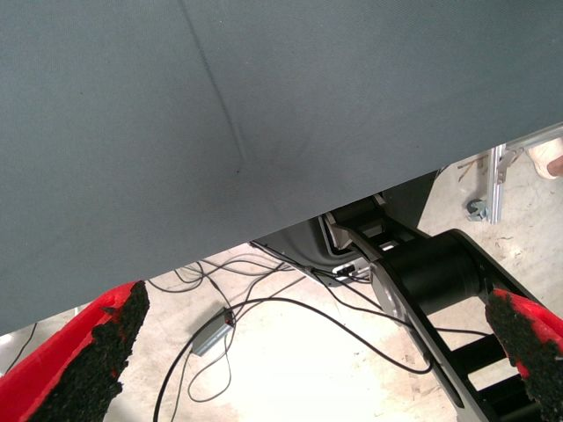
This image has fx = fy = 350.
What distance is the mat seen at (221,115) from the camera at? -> The estimated depth of the mat seen at (221,115) from the camera is 25.4 centimetres.
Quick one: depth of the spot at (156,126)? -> The scene depth at the spot at (156,126) is 24.6 centimetres.
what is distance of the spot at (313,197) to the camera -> The estimated depth of the spot at (313,197) from the camera is 30.3 centimetres.
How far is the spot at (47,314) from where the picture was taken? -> From the viewpoint of this photo, the spot at (47,314) is 29.4 centimetres away.
